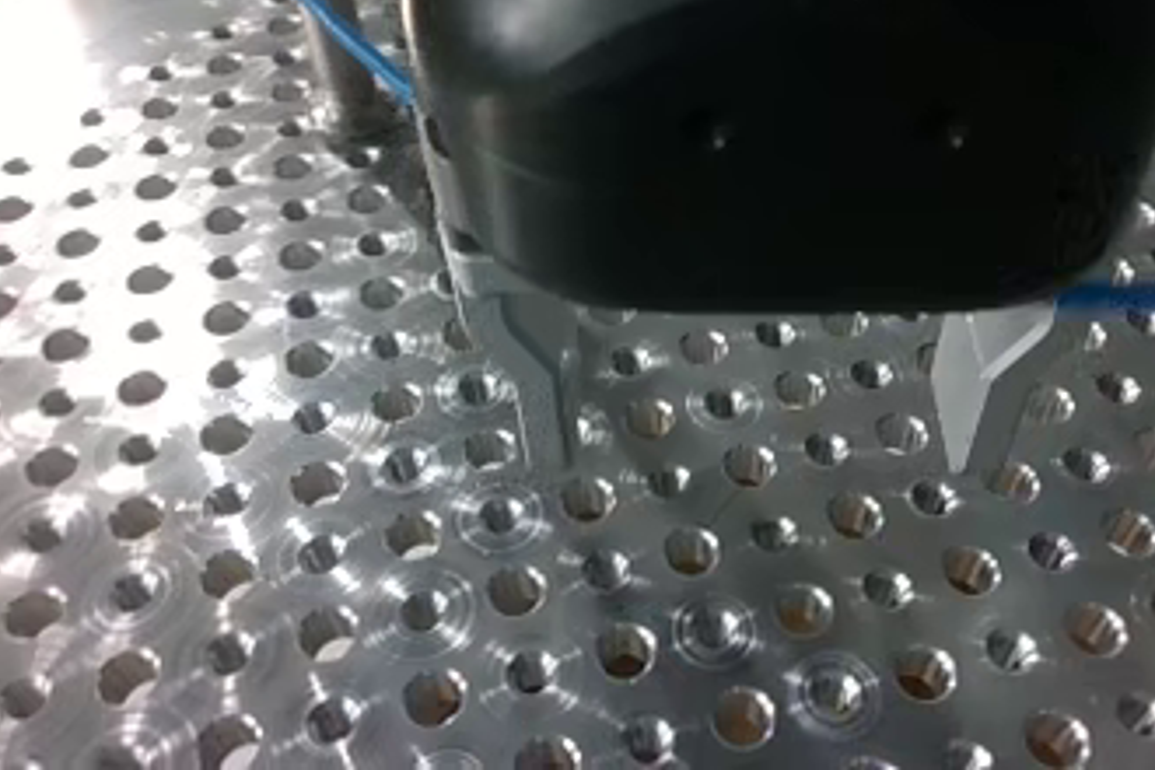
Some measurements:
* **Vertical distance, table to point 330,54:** 20 mm
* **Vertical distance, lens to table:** 150 mm
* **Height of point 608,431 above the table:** 0 mm
